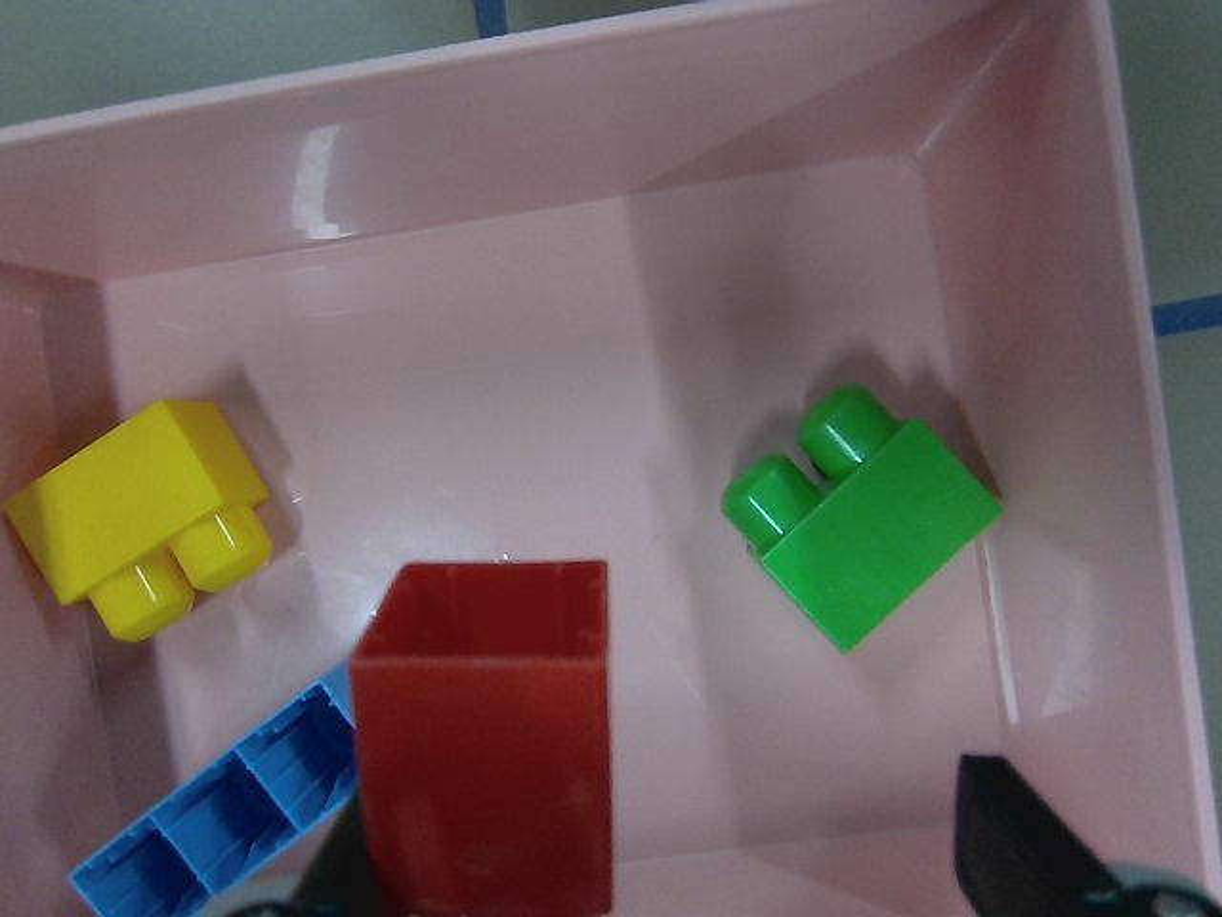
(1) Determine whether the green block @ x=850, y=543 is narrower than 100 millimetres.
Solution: Yes
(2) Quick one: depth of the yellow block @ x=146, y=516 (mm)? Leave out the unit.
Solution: 269
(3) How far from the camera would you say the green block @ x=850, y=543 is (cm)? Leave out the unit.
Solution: 26.0
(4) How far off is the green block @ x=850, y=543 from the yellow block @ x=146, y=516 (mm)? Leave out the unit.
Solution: 213
